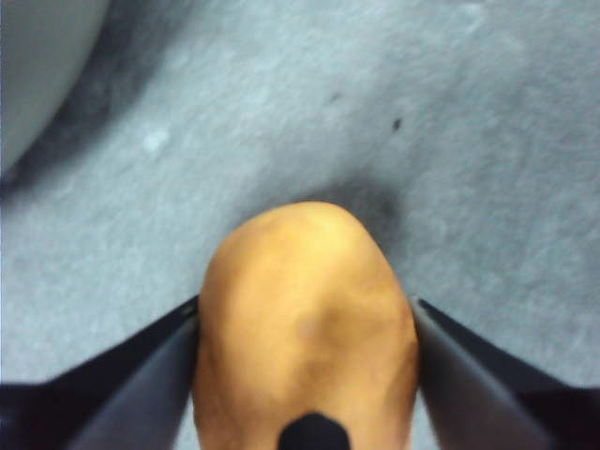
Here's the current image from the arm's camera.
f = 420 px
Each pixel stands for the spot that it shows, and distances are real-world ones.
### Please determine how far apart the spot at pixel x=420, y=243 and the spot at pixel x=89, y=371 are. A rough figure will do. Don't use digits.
One hundred eleven millimetres.

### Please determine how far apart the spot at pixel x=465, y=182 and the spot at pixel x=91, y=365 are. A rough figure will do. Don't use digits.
One hundred twenty-nine millimetres.

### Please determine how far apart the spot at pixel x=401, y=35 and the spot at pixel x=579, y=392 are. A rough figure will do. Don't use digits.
One hundred thirty-one millimetres.

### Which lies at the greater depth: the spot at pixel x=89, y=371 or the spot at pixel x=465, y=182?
The spot at pixel x=465, y=182.

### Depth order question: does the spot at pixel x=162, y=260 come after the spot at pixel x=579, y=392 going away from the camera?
Yes.

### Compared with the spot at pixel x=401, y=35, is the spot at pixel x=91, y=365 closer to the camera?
Yes.

